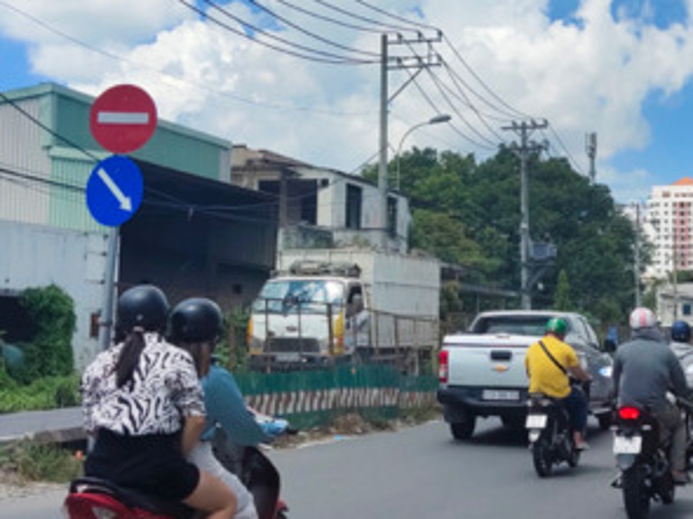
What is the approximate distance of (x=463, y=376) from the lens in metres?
17.3

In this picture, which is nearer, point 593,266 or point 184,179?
point 184,179

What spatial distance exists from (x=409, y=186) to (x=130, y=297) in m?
73.6

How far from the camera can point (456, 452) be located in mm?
16233

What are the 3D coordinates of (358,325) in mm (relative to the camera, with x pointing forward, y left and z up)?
(28679, -291, -1439)

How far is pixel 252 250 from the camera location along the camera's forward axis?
151ft

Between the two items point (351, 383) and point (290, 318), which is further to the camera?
point (290, 318)

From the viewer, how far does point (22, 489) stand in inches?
480

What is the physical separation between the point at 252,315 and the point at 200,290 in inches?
591

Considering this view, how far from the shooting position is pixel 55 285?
1140 inches

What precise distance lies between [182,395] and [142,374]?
0.58 feet

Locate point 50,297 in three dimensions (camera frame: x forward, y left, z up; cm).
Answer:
(2850, 626, -76)

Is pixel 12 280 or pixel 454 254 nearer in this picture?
pixel 12 280

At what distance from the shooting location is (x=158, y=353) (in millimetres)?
5247

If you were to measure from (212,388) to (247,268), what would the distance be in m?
40.2

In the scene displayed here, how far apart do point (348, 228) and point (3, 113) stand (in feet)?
56.4

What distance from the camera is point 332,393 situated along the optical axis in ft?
64.4

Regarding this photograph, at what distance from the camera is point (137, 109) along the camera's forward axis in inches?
394

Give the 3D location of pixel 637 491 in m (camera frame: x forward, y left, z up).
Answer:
(9.98, -2.28, -1.82)

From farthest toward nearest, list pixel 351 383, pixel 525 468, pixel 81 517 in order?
pixel 351 383 > pixel 525 468 > pixel 81 517

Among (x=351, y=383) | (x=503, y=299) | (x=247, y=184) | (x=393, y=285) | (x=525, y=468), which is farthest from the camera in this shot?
(x=503, y=299)

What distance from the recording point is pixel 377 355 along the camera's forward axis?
84.8ft

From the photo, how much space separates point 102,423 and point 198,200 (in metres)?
37.2
